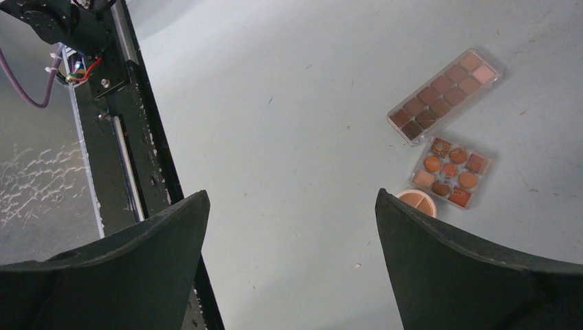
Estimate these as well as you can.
<question>If this photo were printed on thin paper, held up to a light and viewed from the back, on which side would the palette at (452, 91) be: right or left?
[A] right
[B] left</question>
<answer>[B]</answer>
<question>Would turning the camera left swing it toward or away from the round compact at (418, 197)?
[A] away from
[B] toward</question>
<answer>[A]</answer>
<question>If the image were mirrored left to right before planning, on which side, right or left, would the palette appear?
[A] left
[B] right</question>
<answer>[A]</answer>
